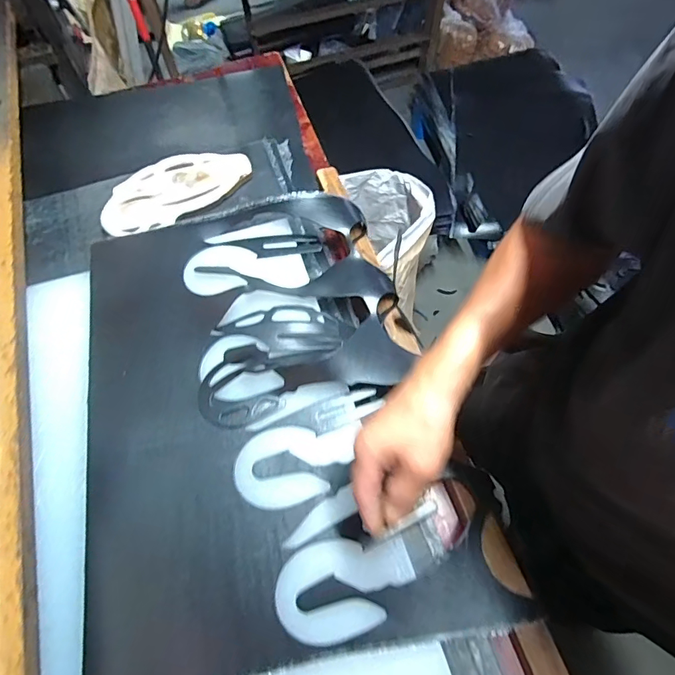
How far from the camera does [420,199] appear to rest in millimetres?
1098

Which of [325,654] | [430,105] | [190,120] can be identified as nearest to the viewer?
[325,654]

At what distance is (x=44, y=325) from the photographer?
598 mm

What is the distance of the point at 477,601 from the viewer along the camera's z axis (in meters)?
0.43

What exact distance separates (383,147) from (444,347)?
1512mm

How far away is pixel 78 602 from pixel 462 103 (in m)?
1.89

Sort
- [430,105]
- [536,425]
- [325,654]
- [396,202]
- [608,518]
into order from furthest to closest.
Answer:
[430,105]
[396,202]
[536,425]
[325,654]
[608,518]

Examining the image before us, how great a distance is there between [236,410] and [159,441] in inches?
3.72

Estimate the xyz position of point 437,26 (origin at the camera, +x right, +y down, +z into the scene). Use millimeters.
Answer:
(442, -1379, 1984)

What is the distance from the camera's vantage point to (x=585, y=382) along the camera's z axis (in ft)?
1.03

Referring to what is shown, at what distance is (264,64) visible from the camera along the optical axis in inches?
34.12

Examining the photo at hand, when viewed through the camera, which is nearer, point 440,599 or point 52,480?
point 440,599

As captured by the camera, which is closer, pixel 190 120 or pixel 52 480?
pixel 52 480

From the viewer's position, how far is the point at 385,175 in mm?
1147

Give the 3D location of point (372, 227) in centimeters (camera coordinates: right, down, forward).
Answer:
(10.3, -32.7, 130.7)

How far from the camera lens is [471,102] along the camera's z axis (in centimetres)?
170.8

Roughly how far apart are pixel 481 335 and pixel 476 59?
7.101ft

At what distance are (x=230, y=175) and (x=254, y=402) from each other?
391 millimetres

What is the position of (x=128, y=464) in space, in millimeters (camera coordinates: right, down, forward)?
(-239, 146, 485)

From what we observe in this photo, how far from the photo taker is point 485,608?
0.42 meters

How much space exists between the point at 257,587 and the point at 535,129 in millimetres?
1806

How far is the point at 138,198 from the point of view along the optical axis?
67.7 cm

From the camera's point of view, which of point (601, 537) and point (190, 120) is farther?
point (190, 120)
